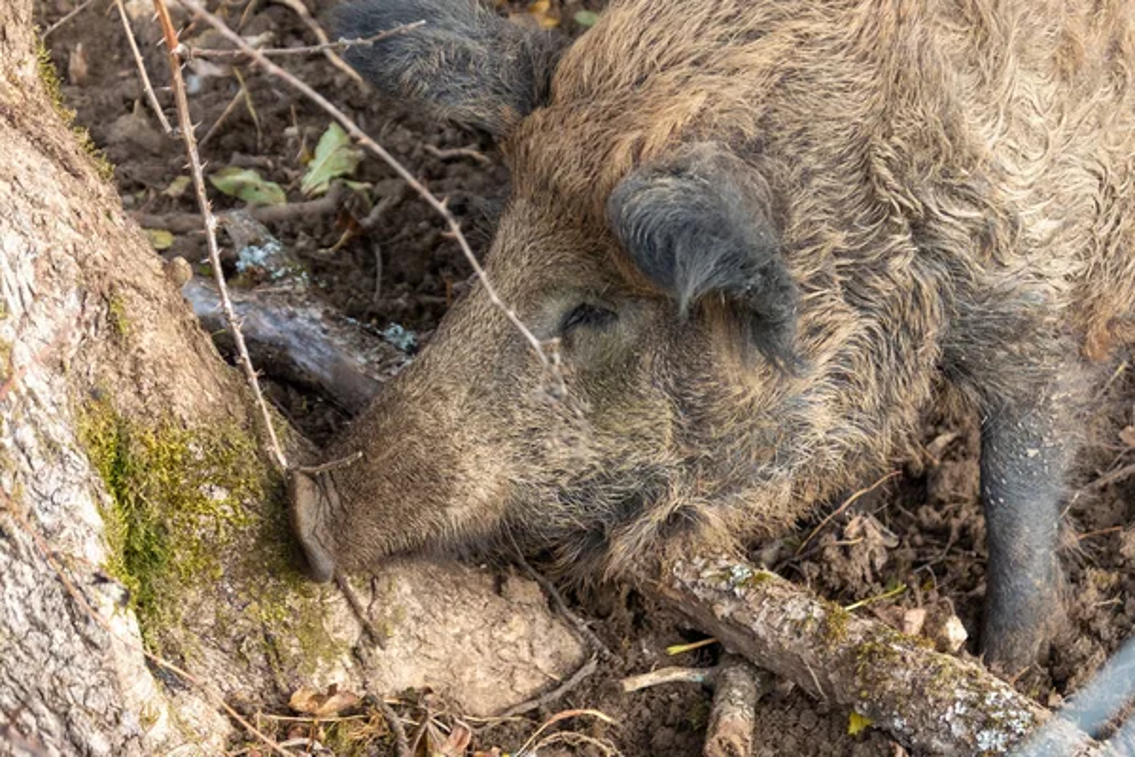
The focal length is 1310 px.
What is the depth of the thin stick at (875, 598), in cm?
366.2
